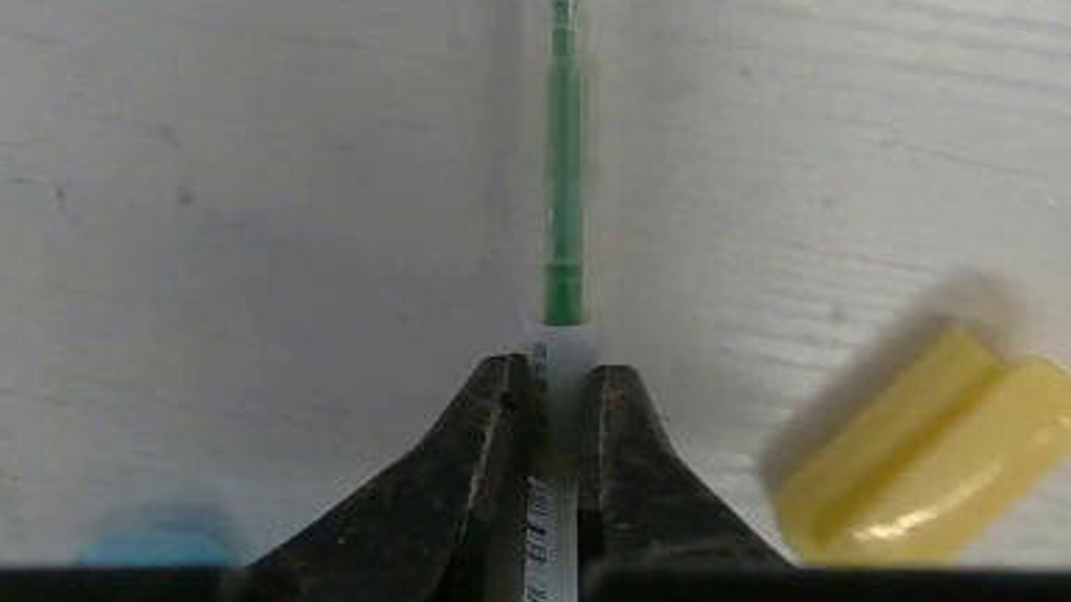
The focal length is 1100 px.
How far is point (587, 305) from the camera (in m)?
0.157
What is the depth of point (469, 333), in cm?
15.9
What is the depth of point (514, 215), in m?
0.154
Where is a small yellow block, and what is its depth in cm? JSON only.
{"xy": [963, 433], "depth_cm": 14.4}
